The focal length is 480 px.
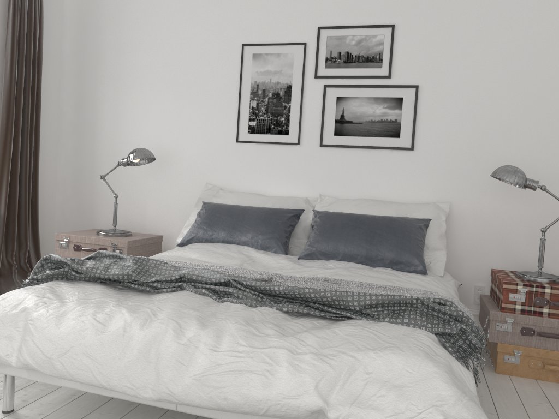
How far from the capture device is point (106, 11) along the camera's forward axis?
4368 mm

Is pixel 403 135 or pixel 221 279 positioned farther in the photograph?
pixel 403 135

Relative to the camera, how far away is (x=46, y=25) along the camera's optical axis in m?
4.31

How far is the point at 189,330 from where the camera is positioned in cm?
174

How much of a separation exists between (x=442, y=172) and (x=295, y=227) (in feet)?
3.84

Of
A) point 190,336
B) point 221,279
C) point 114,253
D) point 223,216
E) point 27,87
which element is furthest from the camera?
point 27,87

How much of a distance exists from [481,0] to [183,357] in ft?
10.7

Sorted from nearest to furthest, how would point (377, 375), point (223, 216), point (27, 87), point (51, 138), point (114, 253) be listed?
1. point (377, 375)
2. point (114, 253)
3. point (223, 216)
4. point (27, 87)
5. point (51, 138)

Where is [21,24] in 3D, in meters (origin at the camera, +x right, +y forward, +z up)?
(-2.09, 3.93, 1.50)

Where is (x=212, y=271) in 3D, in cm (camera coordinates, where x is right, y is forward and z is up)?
(-31, 225, -29)

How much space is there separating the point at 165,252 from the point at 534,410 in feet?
7.61

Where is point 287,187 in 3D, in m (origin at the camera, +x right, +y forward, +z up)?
(0.06, 3.94, 0.18)

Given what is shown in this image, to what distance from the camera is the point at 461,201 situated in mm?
3571

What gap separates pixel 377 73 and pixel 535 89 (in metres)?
1.11

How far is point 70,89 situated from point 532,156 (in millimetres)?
3958

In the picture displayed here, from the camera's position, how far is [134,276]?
2205 millimetres

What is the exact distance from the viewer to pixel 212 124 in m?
4.11

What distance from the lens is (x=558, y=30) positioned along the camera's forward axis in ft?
11.0

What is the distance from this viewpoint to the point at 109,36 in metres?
4.37

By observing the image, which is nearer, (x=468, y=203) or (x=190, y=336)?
(x=190, y=336)

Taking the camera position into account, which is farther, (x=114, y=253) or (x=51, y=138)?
(x=51, y=138)

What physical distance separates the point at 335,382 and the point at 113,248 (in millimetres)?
2526

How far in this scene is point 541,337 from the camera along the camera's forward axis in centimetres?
280
